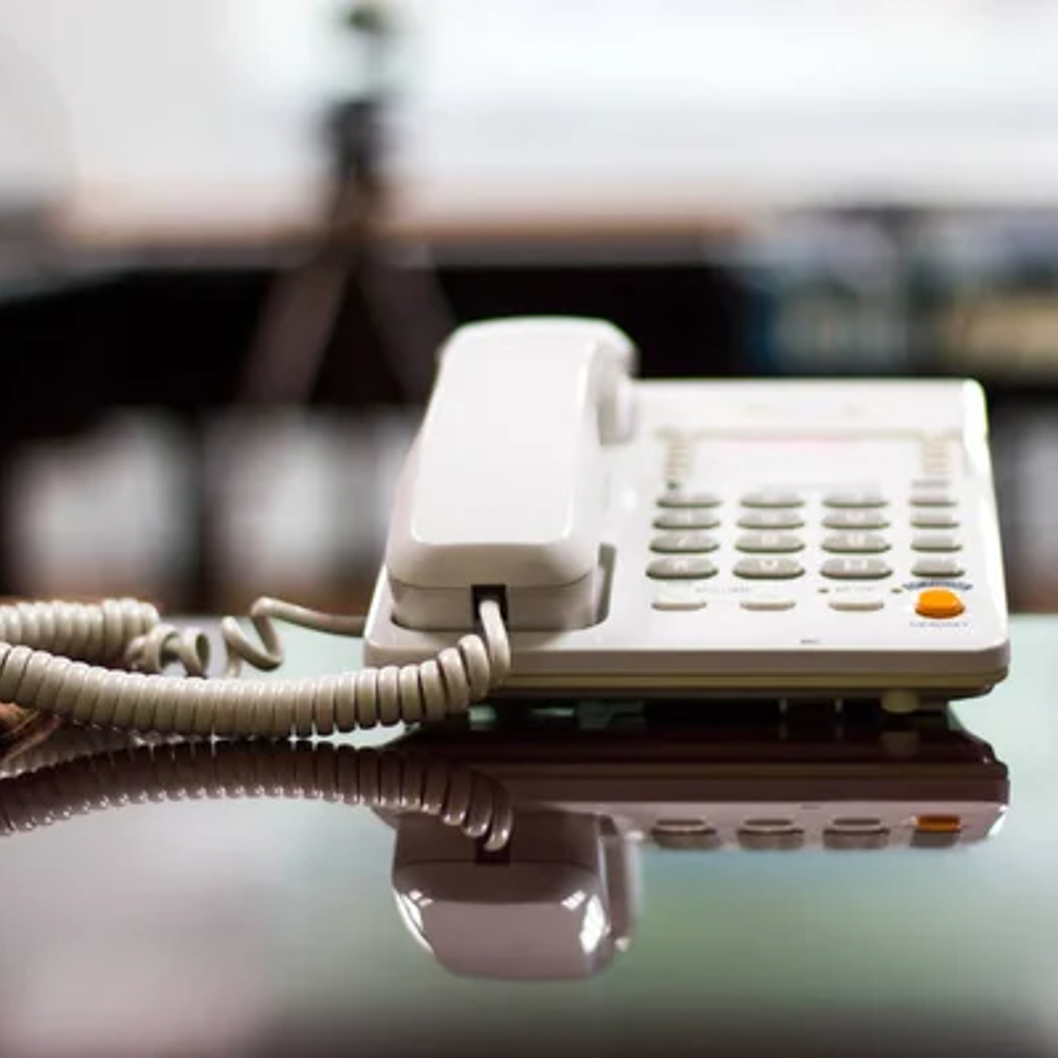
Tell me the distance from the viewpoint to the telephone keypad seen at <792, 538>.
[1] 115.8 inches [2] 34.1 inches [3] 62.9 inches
[2]
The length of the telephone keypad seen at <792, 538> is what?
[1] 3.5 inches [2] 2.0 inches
[1]
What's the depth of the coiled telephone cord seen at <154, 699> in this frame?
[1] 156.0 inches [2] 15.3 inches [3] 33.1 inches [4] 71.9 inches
[3]
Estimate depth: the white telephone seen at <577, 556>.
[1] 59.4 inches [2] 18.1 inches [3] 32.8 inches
[3]
